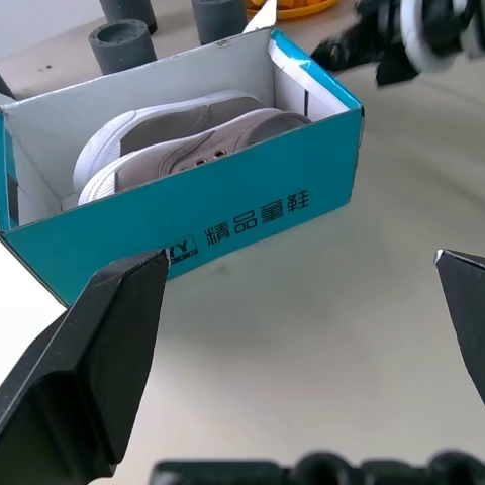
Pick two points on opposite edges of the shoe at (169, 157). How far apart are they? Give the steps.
True size ≈ 14.8 cm
Edges: (85, 187), (296, 114)
Size in the image = √((296 - 85)² + (187 - 114)²) = 223 px
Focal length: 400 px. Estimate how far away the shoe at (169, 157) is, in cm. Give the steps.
Depth = focal length · true size / size in the image = 400 · 14.8 / 223 = 26.5 cm
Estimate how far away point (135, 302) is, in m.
0.078
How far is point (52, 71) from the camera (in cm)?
49.4
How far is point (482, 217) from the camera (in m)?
0.286
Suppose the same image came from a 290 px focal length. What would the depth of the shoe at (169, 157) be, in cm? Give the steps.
Depth = focal length · true size / size in the image = 290 · 14.8 / 223 = 19.2 cm
